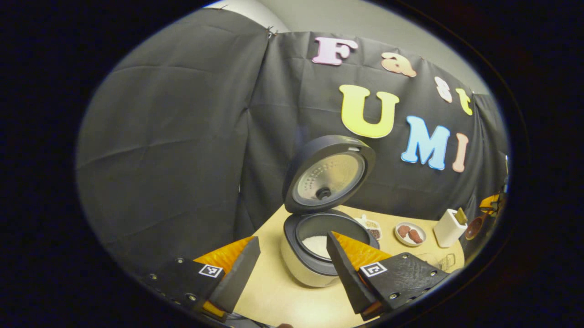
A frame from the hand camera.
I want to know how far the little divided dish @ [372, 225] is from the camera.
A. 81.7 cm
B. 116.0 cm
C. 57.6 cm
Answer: C
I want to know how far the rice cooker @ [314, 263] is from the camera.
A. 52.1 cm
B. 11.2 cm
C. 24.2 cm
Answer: C
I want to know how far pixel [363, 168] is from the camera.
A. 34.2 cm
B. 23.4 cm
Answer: A
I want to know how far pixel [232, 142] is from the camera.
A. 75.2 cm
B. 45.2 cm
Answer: A
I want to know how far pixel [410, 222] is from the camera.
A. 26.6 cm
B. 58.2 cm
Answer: B
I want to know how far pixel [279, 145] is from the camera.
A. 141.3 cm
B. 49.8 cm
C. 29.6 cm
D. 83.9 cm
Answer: D
